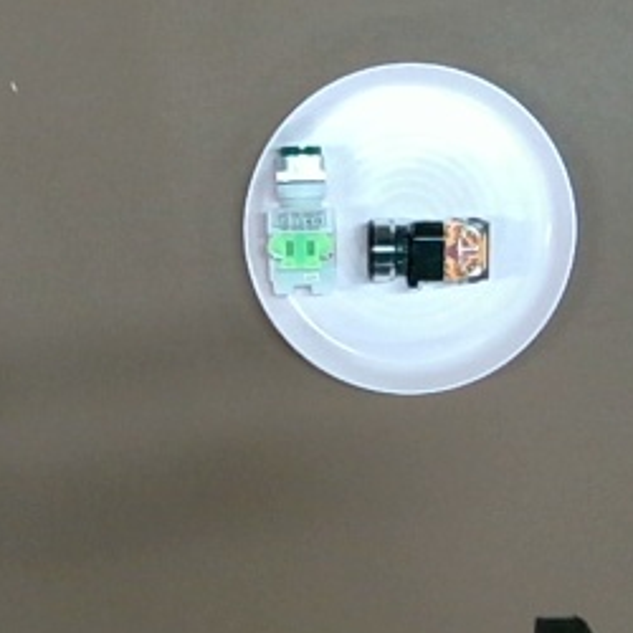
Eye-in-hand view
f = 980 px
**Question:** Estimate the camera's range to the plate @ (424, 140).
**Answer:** 0.550 metres

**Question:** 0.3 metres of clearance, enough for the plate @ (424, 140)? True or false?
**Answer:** True

